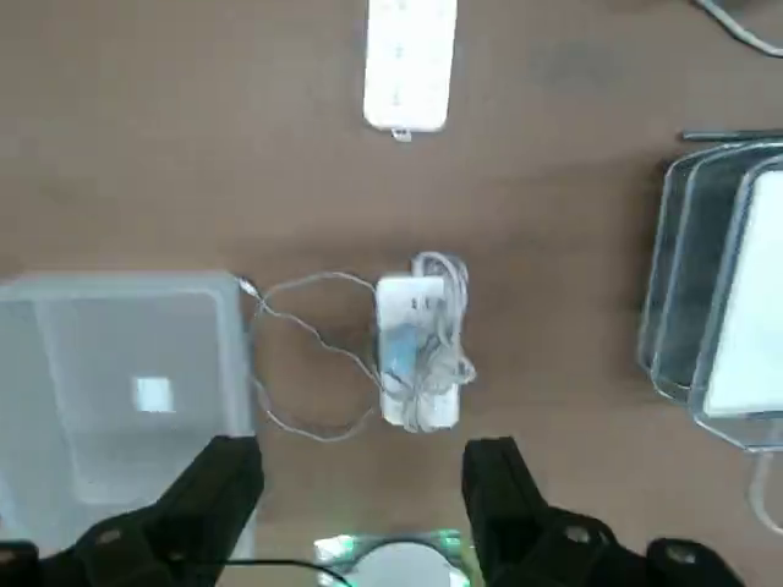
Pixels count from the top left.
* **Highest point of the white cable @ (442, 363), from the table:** 65 millimetres
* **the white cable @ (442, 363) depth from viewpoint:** 510 millimetres
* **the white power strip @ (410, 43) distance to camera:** 443 millimetres
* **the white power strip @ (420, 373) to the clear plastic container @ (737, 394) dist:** 298 millimetres
